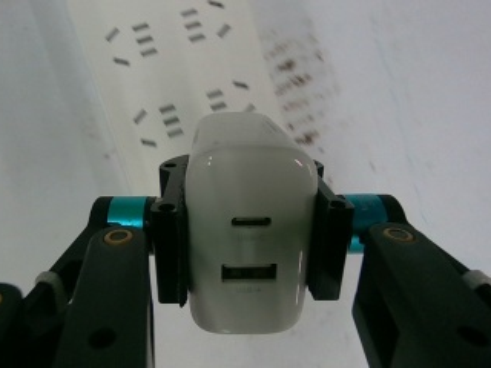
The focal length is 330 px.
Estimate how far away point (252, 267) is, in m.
0.087
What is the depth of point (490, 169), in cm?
21.8
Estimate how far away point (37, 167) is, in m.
0.192
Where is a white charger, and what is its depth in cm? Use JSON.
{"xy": [247, 229], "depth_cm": 8.4}
